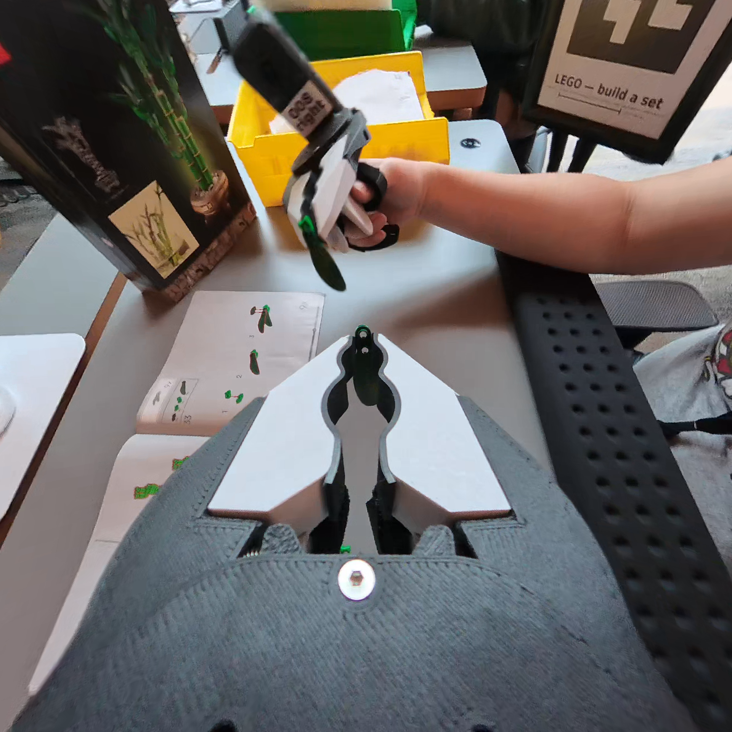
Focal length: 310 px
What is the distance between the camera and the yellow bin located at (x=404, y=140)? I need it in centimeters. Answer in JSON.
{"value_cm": 40.6}

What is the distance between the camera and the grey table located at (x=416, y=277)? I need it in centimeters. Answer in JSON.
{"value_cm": 40.0}

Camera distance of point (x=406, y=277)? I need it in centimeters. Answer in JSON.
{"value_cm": 40.1}

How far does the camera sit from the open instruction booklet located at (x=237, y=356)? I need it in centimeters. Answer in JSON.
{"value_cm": 35.6}

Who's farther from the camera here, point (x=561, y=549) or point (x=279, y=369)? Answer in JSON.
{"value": "point (x=279, y=369)"}

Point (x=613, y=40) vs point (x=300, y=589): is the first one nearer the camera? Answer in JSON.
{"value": false}

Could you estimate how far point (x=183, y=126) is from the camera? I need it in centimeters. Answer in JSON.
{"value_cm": 33.2}

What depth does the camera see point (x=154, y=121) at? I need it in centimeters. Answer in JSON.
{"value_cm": 30.6}

